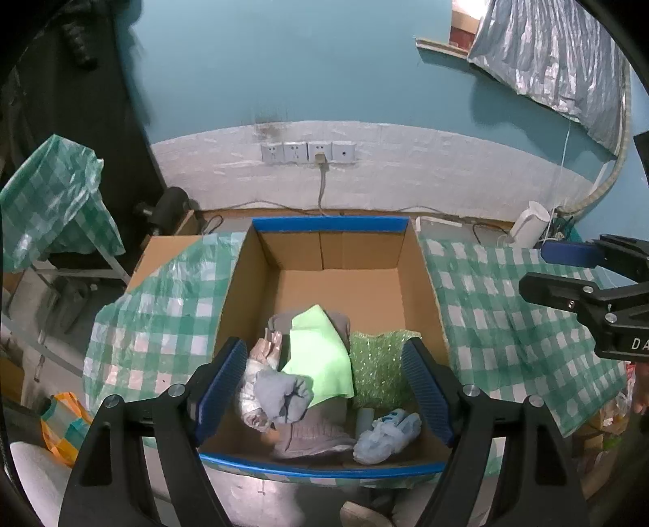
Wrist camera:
> Which of the two, the surface at <512, 384> or the surface at <138, 311>, is further from the camera?
The surface at <138, 311>.
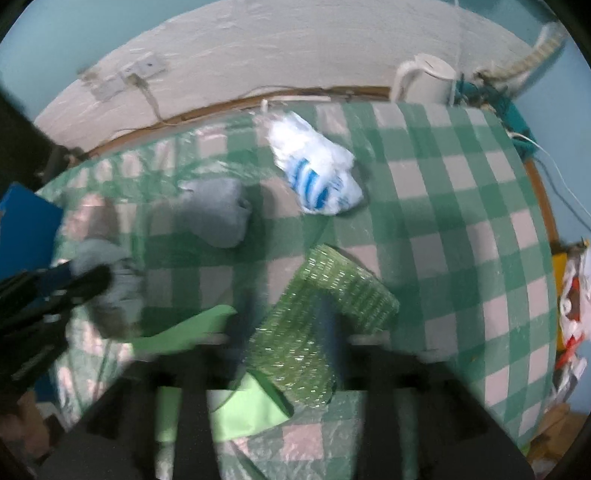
> Which of the two, the surface at <139, 114> or the surface at <313, 318>, is further from the camera?
The surface at <139, 114>.
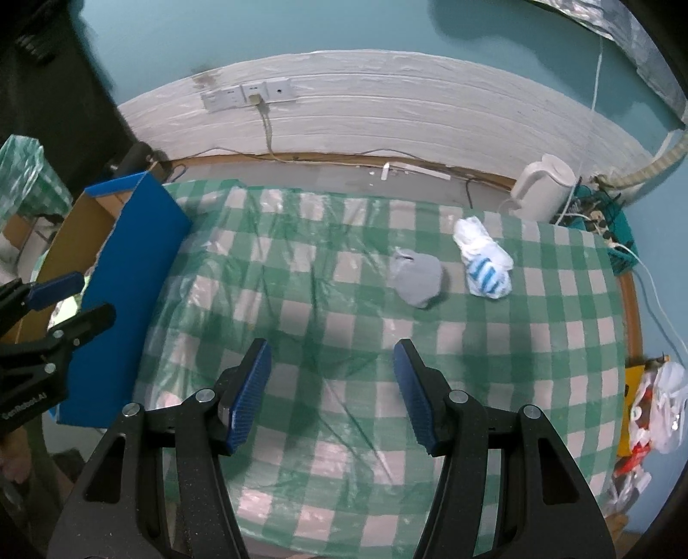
> Which of the two, the surface at <228, 129> or the surface at <294, 302>, is further from the camera?
The surface at <228, 129>.
